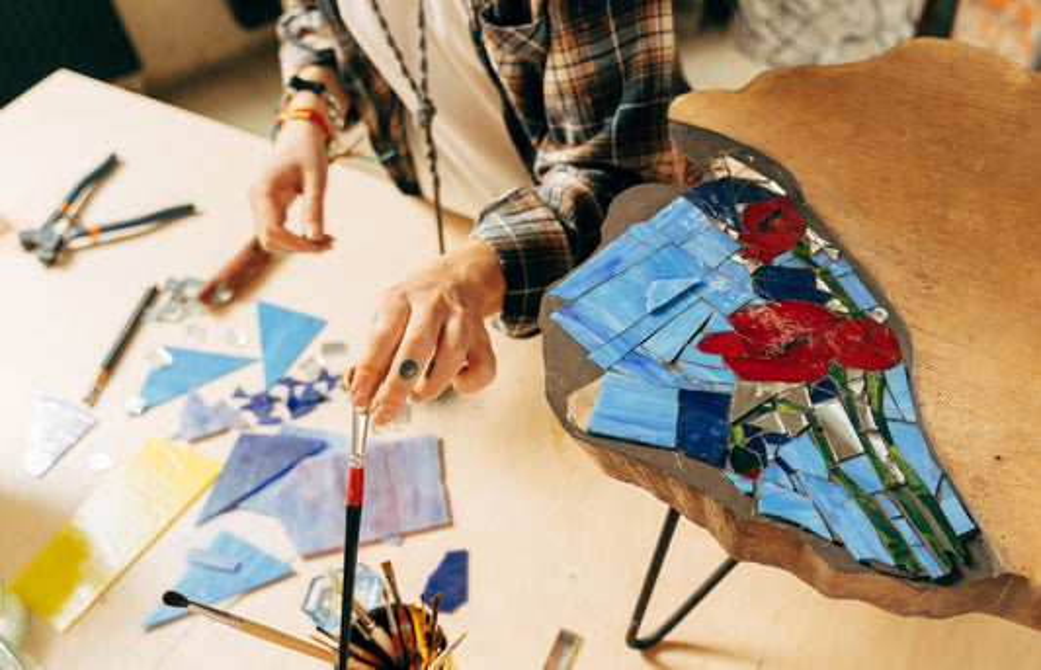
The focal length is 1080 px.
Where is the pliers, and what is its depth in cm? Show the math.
Location: (75, 229)
Edges: (20, 239), (194, 206)
Span in pixels = √((194 − 20)² + (239 − 206)²) = 177 px
Actual span ≈ 19.5 cm
Distance = focal length × actual span / span in pixels = 1080 × 19.5 / 177 = 119.0 cm
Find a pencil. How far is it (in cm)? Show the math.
Location: (120, 346)
Edges: (86, 405), (153, 284)
Span in pixels = √((153 − 86)² + (405 − 284)²) = 138 px
Actual span ≈ 13.5 cm
Distance = focal length × actual span / span in pixels = 1080 × 13.5 / 138 = 105.7 cm
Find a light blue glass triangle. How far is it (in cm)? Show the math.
Location: (221, 579)
Edges: (141, 624), (270, 555)
Span in pixels = √((270 − 141)² + (624 − 555)²) = 146 px
Actual span ≈ 12.2 cm
Distance = focal length × actual span / span in pixels = 1080 × 12.2 / 146 = 90.2 cm
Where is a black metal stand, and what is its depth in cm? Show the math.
Location: (655, 579)
Edges: (641, 647), (678, 512)
Span in pixels = √((678 − 641)² + (647 − 512)²) = 140 px
Actual span ≈ 10.8 cm
Distance = focal length × actual span / span in pixels = 1080 × 10.8 / 140 = 83.3 cm
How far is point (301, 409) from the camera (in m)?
1.02
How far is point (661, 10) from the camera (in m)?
0.96
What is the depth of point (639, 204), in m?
0.84
